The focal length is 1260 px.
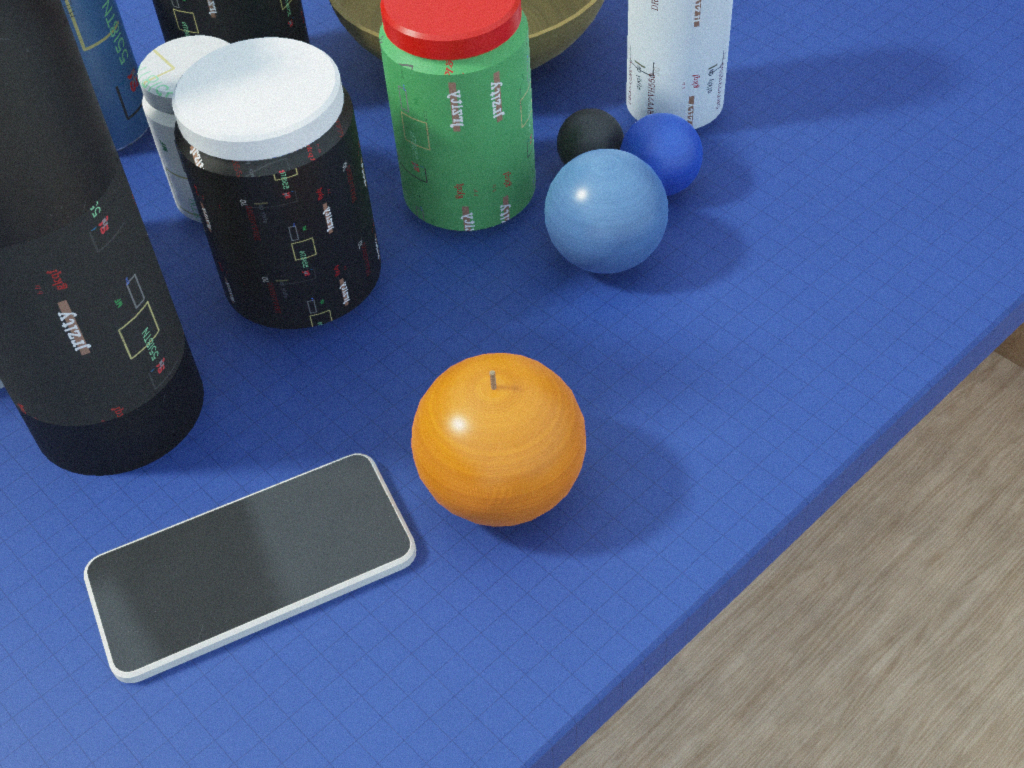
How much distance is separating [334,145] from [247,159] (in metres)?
0.043

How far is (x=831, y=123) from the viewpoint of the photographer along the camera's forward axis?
0.769 metres

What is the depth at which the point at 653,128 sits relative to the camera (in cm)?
70.2

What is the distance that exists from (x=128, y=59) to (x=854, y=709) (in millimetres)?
1112

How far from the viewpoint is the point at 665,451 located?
0.615 meters

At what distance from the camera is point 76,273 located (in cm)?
52.9

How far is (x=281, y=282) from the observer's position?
0.646m

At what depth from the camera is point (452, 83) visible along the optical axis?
638 mm

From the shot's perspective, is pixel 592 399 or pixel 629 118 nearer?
pixel 592 399

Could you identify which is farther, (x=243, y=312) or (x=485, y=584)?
(x=243, y=312)

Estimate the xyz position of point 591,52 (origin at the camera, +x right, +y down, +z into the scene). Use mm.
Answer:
(52, -219, 829)

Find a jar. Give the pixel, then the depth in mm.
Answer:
(278, 181), 596 mm

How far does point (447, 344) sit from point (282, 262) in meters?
0.097

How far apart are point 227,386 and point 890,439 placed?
34.1 centimetres

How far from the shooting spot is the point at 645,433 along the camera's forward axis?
2.042 ft

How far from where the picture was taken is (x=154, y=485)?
61.8 cm

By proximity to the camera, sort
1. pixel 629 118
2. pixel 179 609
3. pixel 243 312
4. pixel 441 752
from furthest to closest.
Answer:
1. pixel 629 118
2. pixel 243 312
3. pixel 179 609
4. pixel 441 752

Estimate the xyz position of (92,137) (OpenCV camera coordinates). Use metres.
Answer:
(-0.170, -0.100, 0.508)
